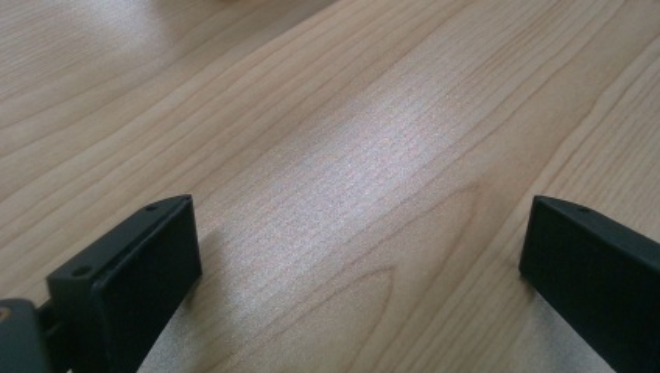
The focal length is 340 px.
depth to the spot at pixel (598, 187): 4.3in
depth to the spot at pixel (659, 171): 4.4in
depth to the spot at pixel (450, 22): 5.8in
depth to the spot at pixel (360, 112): 4.9in
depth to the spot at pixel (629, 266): 2.4in
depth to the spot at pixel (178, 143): 4.7in
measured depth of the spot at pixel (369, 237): 4.1in
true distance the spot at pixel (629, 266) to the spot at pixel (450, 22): 4.8in
